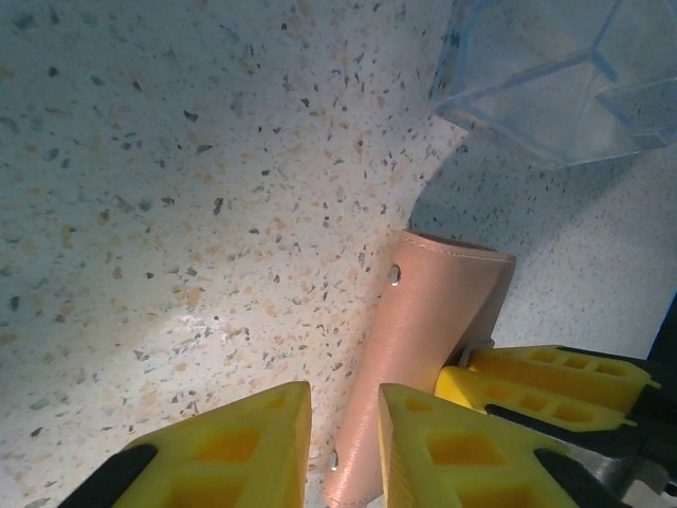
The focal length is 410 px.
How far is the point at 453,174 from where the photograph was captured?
0.159m

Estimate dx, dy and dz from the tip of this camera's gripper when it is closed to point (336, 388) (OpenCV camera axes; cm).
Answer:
(-0.2, 1.6, 6.1)

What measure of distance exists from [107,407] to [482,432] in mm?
87

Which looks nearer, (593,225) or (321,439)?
(321,439)

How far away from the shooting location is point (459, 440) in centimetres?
7.0

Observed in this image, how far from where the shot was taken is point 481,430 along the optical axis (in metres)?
0.068

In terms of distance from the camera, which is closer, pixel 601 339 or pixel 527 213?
pixel 527 213

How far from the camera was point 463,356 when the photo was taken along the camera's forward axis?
0.555ft

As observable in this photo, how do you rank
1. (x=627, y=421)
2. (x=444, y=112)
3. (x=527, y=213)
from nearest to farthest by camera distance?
(x=627, y=421) → (x=444, y=112) → (x=527, y=213)

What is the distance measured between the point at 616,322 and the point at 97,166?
0.447m

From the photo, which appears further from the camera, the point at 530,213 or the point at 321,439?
the point at 530,213

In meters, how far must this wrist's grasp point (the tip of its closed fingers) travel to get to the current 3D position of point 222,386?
0.045

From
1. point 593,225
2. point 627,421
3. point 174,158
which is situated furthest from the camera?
point 593,225

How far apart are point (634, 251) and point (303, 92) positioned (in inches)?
14.37

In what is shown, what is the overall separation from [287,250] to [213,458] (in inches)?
2.43

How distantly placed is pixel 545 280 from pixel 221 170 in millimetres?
217

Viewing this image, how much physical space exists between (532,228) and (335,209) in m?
0.136

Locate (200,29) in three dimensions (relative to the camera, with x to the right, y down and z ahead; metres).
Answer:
(-0.030, -0.048, 0.087)

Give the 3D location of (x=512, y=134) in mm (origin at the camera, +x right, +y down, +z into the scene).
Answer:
(72, -49, 169)

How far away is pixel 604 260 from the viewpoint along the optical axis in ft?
1.016

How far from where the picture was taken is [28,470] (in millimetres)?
93

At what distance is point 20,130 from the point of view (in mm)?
74

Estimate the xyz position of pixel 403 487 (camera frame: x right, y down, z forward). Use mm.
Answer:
(10, 35, 61)

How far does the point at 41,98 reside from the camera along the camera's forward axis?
2.93 inches

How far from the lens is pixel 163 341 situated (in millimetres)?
104

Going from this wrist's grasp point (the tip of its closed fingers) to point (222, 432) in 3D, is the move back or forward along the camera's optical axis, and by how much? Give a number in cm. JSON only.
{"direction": "back", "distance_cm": 2.3}

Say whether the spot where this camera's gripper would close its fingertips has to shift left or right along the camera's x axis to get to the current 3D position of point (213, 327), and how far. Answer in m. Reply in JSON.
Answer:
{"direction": "left", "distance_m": 0.035}
